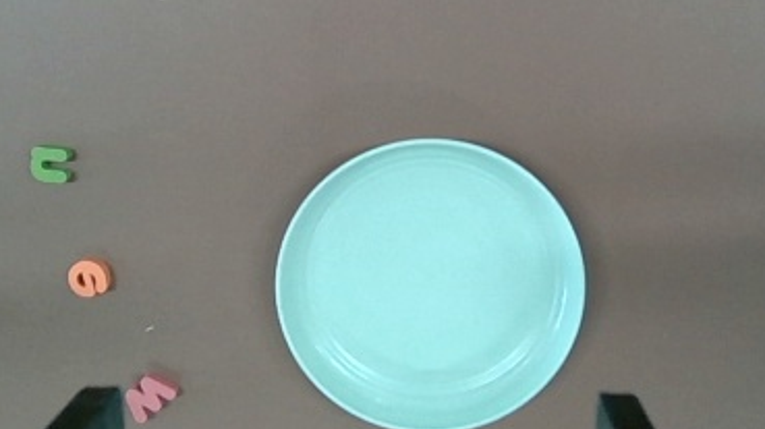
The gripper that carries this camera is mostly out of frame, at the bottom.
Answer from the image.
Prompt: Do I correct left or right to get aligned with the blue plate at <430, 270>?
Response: right

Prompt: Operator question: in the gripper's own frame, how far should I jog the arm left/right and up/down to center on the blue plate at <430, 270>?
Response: right: 2.1 cm and down: 8.4 cm

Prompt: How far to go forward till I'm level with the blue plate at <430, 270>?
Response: 36.4 cm

